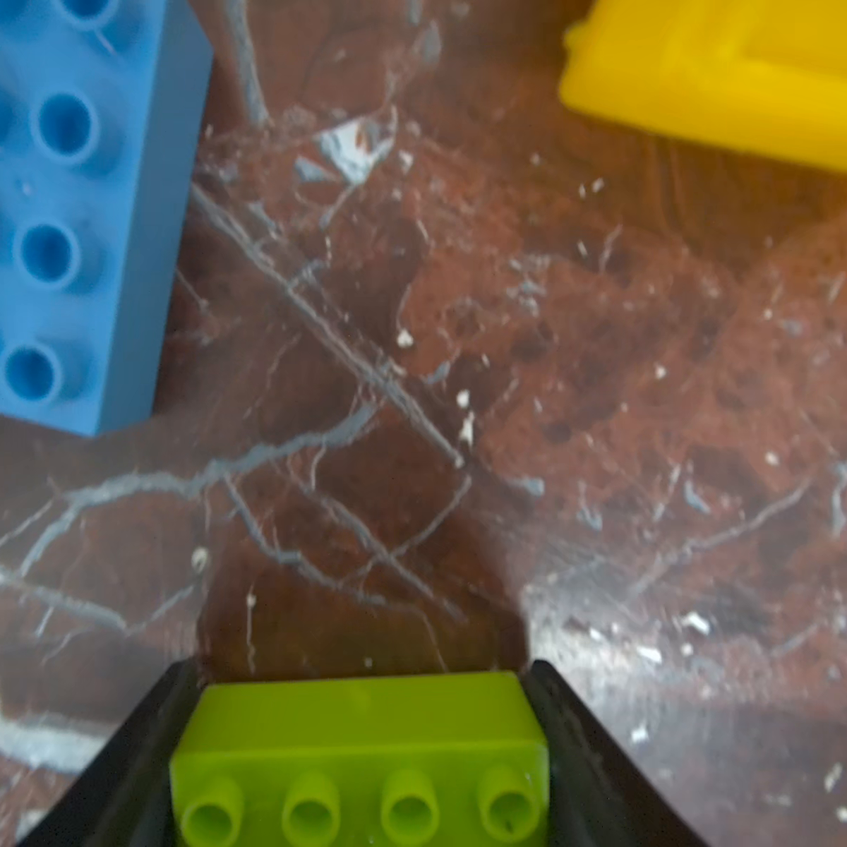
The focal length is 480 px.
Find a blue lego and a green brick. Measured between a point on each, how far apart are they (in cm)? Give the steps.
Blue lego: pixel (57, 92), depth ≈ 6.3 cm
Green brick: pixel (400, 760), depth ≈ 7.3 cm
Difference in the image plane ≈ 10.1 cm
Depth difference = 7.3 - 6.3 = 1.0 cm
Distance = sqrt(difference in the image plane^2 + depth difference^2) = sqrt(10.1^2 + 1.0^2) = 10.1 cm
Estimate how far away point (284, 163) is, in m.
0.09
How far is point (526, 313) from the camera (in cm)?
8.9
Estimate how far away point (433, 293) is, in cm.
8.9
